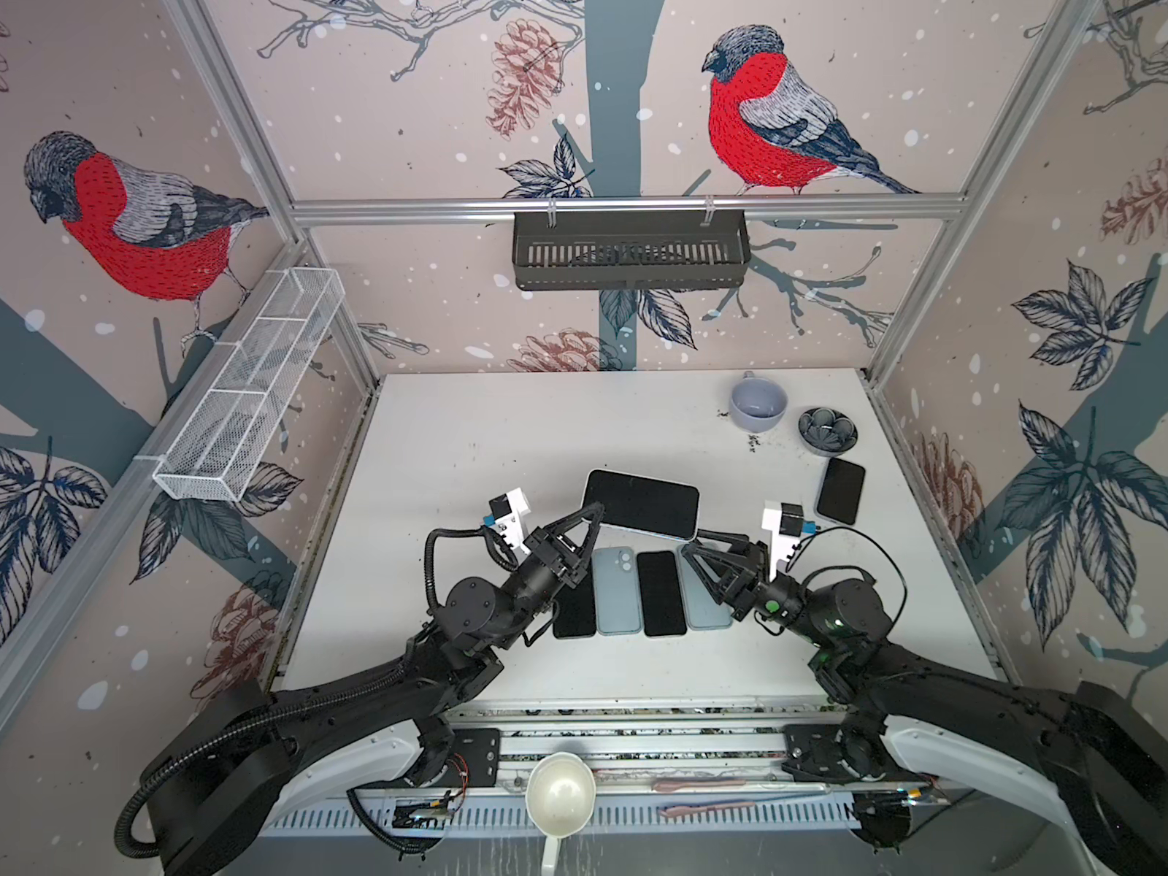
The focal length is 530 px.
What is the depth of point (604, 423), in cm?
117.0
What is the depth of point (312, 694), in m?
0.484
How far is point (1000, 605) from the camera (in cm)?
90.1
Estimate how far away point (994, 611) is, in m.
0.913
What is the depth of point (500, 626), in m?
0.583
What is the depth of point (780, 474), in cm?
107.7
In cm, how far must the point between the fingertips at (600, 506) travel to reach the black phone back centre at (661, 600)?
29.6
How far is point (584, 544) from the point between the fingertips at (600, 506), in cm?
5.9
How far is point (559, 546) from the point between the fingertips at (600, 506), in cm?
7.7
